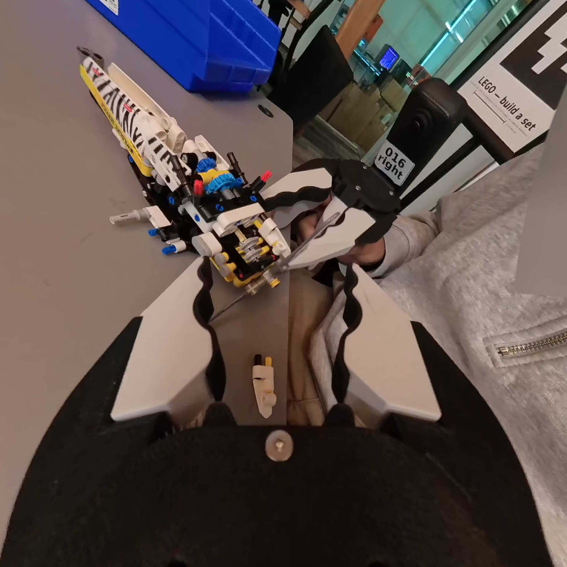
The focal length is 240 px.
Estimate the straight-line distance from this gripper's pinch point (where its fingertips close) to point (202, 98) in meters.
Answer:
0.33

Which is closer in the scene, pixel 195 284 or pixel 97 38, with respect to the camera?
pixel 195 284

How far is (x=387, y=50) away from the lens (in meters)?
4.10

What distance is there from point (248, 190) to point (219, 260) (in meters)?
0.06

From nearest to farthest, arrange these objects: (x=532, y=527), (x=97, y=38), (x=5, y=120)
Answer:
(x=532, y=527) → (x=5, y=120) → (x=97, y=38)

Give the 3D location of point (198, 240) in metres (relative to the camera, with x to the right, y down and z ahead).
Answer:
(-0.053, -0.027, 0.148)

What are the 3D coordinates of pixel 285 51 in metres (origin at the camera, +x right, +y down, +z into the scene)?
(0.025, -2.580, 2.649)

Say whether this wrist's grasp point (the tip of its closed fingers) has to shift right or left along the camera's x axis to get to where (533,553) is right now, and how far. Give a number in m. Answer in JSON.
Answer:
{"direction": "right", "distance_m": 0.042}

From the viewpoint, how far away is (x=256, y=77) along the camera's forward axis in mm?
407

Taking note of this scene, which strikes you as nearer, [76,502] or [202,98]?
[76,502]

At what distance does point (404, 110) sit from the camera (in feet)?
0.64

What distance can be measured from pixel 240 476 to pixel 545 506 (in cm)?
20.1

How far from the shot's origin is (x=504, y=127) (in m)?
0.45

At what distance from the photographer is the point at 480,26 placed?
256.9cm

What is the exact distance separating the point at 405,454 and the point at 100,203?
21.5 cm

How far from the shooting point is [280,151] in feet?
1.29

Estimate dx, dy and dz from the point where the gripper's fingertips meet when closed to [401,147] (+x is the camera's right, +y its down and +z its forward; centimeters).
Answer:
(10.6, -10.8, 6.2)

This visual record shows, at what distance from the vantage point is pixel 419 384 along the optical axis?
6.7cm

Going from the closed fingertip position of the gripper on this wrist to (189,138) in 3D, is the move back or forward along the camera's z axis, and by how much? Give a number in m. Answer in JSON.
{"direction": "forward", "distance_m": 0.118}

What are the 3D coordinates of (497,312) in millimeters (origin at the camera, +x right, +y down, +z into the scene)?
(157, 21, 175)

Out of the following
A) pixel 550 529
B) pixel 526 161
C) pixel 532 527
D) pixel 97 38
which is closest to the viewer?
pixel 532 527

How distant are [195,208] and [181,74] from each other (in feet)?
0.94

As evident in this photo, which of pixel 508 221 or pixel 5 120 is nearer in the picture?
pixel 5 120

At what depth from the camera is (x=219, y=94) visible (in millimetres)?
382

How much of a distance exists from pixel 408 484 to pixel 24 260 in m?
0.19

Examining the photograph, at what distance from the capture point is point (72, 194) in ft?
0.52

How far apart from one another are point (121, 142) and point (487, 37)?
15.341 feet
